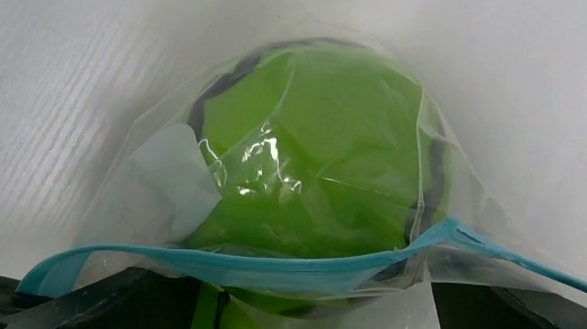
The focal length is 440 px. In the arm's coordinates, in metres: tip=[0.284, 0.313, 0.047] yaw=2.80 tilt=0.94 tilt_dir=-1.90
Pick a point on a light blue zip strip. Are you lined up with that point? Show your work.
Light blue zip strip: pixel (327, 276)
Spot straight below the gripper: (312, 245)
Gap right in the picture ≈ 0.005 m
Gap up in the picture ≈ -0.004 m
Picture right, in the arm's axes = (cos(yaw), sin(yaw)) = (cos(2.80), sin(2.80)) = (-0.942, 0.335)
Picture up, in the arm's axes = (-sin(yaw), cos(yaw)) = (-0.335, -0.942)
Move = gap right × picture right + gap up × picture up = 0.005 × (-0.942, 0.335) + (-0.004) × (-0.335, -0.942) = (-0.003, 0.005) m
Target = tip + move = (0.284, 0.313) + (-0.003, 0.005) = (0.281, 0.318) m
Length of the move = √((-0.003)² + 0.005²) = 0.006 m
Lined up (within 0.02 m)? 0.006 < 0.02, so yes
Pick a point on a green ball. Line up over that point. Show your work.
Green ball: pixel (322, 163)
Spot straight below the gripper: (312, 245)
Gap right in the picture ≈ 0.004 m
Gap up in the picture ≈ 0.023 m
Picture right, in the arm's axes = (cos(yaw), sin(yaw)) = (cos(2.80), sin(2.80)) = (-0.942, 0.335)
Picture up, in the arm's axes = (-sin(yaw), cos(yaw)) = (-0.335, -0.942)
Move = gap right × picture right + gap up × picture up = 0.004 × (-0.942, 0.335) + 0.023 × (-0.335, -0.942) = (-0.011, -0.020) m
Target = tip + move = (0.284, 0.313) + (-0.011, -0.020) = (0.273, 0.293) m
Length of the move = √((-0.011)² + (-0.020)²) = 0.023 m
Lined up to begin with (within 0.02 m)? 0.023 ≥ 0.02, so no
